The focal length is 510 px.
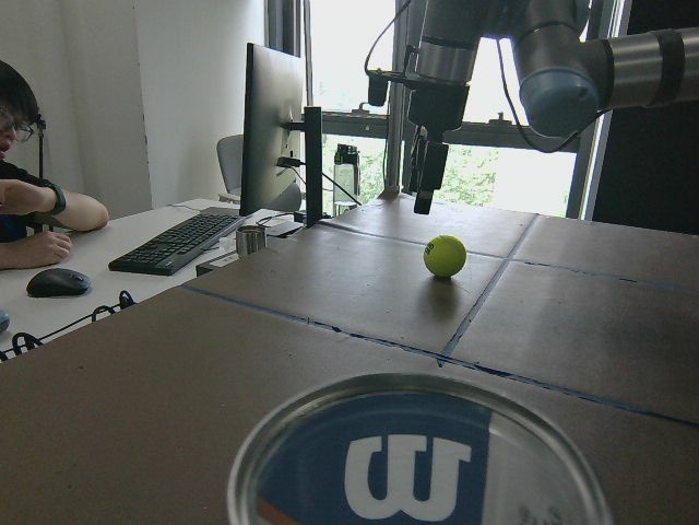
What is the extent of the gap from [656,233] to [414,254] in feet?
1.955

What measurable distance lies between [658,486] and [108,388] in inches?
19.23

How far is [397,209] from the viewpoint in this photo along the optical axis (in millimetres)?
1242

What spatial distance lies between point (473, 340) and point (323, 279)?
26.6 centimetres

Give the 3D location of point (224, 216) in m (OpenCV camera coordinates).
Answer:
(-0.350, -0.138, 1.419)

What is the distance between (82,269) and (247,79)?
518mm

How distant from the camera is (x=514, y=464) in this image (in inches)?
16.29

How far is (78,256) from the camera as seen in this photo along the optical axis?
1124 millimetres

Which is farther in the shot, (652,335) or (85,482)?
(652,335)

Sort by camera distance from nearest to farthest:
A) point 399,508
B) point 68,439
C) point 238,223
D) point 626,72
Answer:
point 399,508 < point 68,439 < point 626,72 < point 238,223

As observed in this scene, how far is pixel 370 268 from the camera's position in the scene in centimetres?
84.2

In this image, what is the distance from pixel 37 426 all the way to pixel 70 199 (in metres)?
0.940

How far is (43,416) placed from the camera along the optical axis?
1.479 ft

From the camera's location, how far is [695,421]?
474mm

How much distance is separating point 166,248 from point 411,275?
604 mm

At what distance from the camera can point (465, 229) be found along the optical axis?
1103 mm

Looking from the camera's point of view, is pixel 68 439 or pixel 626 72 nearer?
pixel 68 439

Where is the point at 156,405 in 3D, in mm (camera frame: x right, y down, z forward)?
(-180, 130, 472)

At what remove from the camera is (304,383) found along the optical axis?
1.693ft

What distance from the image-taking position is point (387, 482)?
390mm

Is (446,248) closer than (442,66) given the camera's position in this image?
No

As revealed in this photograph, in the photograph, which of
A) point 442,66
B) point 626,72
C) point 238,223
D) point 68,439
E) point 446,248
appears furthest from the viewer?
point 238,223

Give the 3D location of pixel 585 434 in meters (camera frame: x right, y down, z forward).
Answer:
(0.210, 0.150, 0.451)
